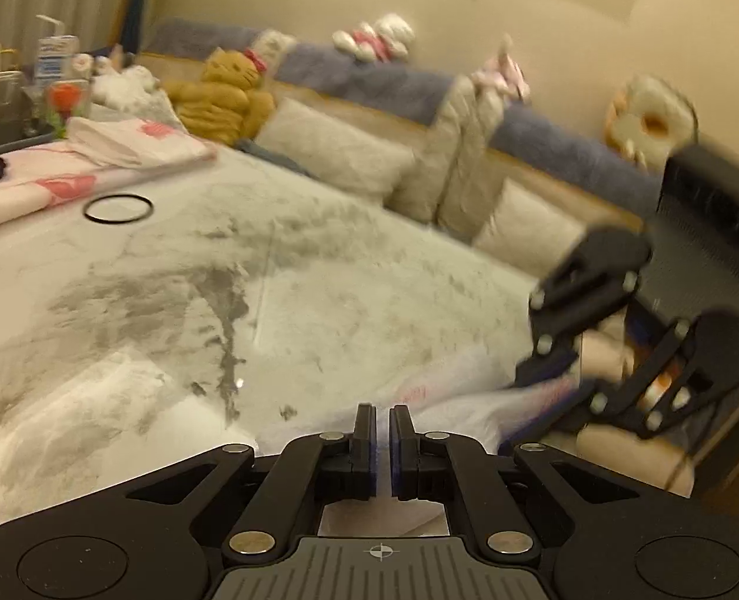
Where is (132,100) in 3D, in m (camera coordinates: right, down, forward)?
(-0.878, -0.740, 1.332)

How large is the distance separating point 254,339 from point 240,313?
2.2cm

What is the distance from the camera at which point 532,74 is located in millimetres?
1362

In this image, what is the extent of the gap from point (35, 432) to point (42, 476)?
0.83 inches

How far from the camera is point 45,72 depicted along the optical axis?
42.9 centimetres

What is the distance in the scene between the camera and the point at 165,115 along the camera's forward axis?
1246mm

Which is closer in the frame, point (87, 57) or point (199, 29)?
point (87, 57)

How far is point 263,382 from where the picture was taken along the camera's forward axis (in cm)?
19.1

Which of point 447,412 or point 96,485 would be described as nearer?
point 96,485

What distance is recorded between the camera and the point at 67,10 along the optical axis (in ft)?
4.537

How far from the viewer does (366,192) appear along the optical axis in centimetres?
127.4

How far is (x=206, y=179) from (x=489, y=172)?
1090 mm

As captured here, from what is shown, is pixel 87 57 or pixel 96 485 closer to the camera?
pixel 96 485

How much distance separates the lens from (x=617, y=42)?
1.187m

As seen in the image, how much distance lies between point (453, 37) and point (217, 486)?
5.650 ft

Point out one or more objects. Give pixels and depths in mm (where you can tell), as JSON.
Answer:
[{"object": "bag", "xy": [464, 403], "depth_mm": 168}, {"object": "sofa", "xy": [383, 131], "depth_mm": 1349}, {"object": "black ring", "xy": [118, 209]}]

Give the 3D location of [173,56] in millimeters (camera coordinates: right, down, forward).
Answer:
(-862, -1067, 1574)

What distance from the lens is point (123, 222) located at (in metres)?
0.274
